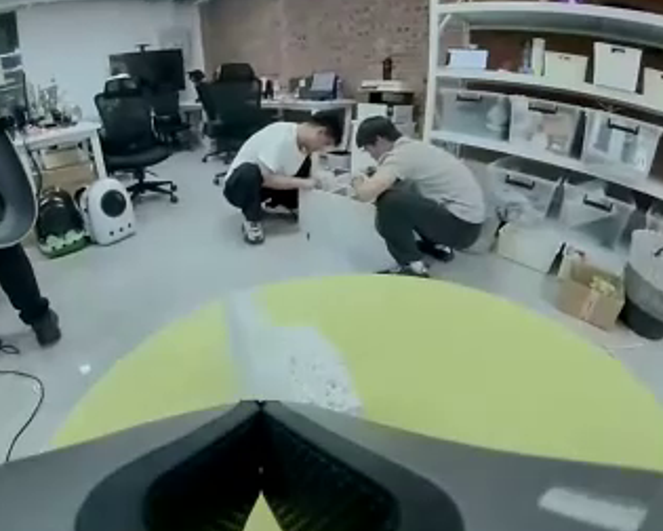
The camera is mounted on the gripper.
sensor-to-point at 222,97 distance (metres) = 2.68
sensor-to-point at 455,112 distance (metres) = 2.07
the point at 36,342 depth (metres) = 0.98
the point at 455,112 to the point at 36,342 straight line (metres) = 2.73
